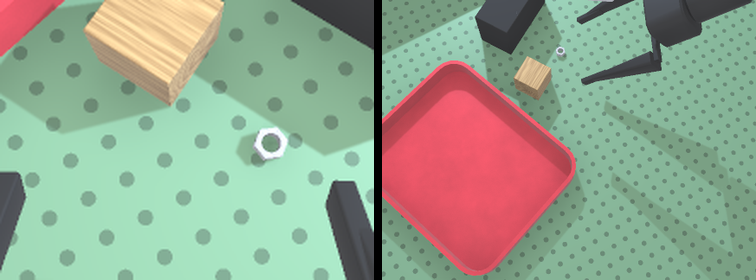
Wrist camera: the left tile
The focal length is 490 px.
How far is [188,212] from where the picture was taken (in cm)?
21.4

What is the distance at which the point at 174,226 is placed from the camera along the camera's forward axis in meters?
0.214

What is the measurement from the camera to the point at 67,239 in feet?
0.697

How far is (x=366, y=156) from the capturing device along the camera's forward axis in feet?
0.718

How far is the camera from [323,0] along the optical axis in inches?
8.37

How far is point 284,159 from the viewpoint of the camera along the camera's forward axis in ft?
0.716
